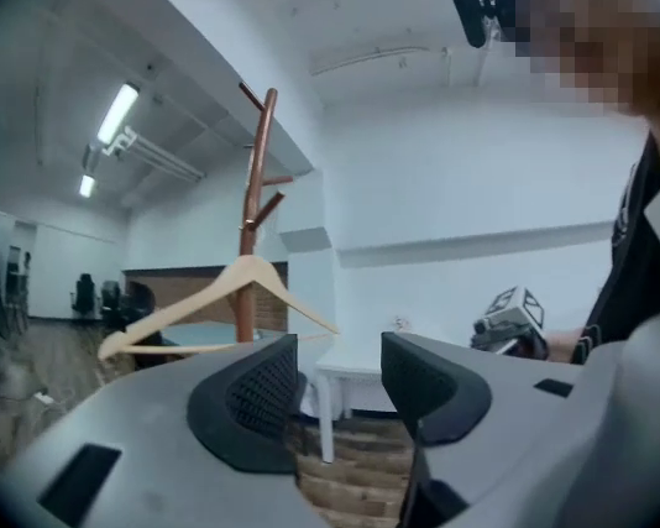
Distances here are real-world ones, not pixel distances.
Measure the spot at (x=278, y=245) to the spot at (x=208, y=224), straight line. A rough figure will do.
4 feet
how far is the spot at (x=333, y=299) from the spot at (x=184, y=333) in real life
A rough figure will do.
4 feet
The spot at (x=263, y=145) — depth? A rough figure will do.
1 foot
Depth reading at the spot at (x=208, y=224)? A rough figure will do.
7 feet
Would the spot at (x=278, y=245) be farther from the viewpoint than the spot at (x=495, y=207)? True or false?
true
Measure how far the spot at (x=409, y=260) and the spot at (x=263, y=145) are from each other. A rough figure will do.
4 feet
How far back from the lens is the spot at (x=333, y=299)? A rough figure will do.
5 feet
depth of the spot at (x=184, y=333)
A rough figure will do.
4 feet
